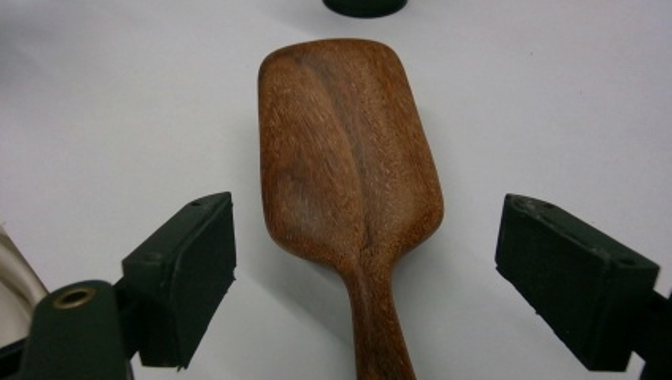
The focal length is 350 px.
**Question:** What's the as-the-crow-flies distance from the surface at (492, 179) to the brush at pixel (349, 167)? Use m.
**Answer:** 0.098

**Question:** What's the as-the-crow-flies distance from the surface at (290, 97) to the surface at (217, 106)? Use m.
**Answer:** 0.092

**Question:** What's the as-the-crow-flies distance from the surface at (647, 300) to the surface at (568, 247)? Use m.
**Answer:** 0.015

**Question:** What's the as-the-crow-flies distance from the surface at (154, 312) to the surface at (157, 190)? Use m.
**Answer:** 0.154

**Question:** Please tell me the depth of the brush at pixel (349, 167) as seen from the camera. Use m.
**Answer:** 0.151

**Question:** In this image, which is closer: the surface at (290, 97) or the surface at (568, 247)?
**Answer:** surface at (568, 247)

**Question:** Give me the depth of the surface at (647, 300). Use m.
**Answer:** 0.063

